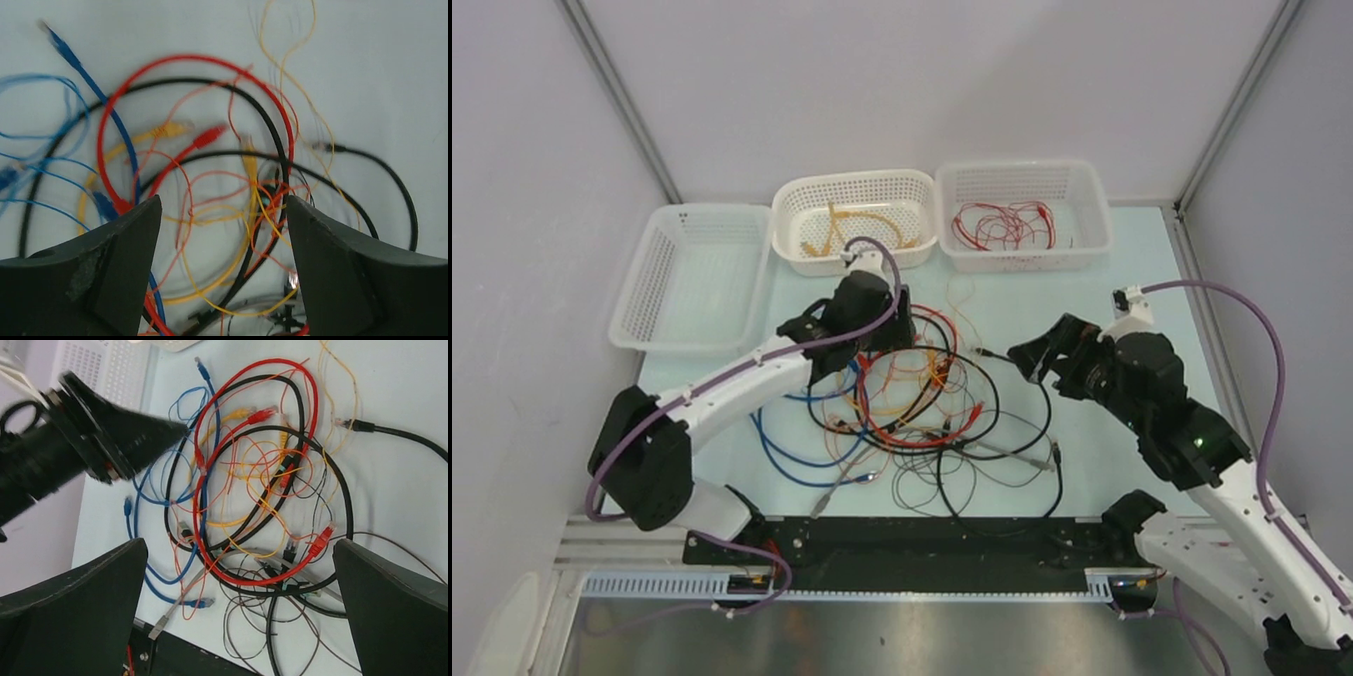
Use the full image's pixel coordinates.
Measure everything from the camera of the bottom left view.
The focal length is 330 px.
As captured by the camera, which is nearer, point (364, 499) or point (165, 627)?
point (364, 499)

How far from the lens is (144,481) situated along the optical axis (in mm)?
631

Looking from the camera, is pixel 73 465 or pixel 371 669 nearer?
pixel 371 669

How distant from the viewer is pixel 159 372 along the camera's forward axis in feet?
2.150

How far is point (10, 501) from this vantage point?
27.8 cm

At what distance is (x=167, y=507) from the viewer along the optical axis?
0.572 meters

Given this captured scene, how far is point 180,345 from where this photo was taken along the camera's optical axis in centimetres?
58.3

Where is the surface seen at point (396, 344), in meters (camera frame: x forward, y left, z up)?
(0.345, -0.190, 0.180)

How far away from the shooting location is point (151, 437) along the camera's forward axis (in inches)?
12.38

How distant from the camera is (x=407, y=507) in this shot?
31.6 centimetres

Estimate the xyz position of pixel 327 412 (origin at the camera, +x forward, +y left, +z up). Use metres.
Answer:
(0.391, -0.127, 0.117)

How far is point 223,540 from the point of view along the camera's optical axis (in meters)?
0.477

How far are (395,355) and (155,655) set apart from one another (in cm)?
54.6

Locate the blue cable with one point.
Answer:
[137, 508]

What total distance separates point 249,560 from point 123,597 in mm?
326

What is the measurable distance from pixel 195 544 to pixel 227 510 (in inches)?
2.77

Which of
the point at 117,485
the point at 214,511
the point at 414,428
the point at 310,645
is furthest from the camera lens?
the point at 117,485

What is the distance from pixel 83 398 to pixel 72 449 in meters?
0.044
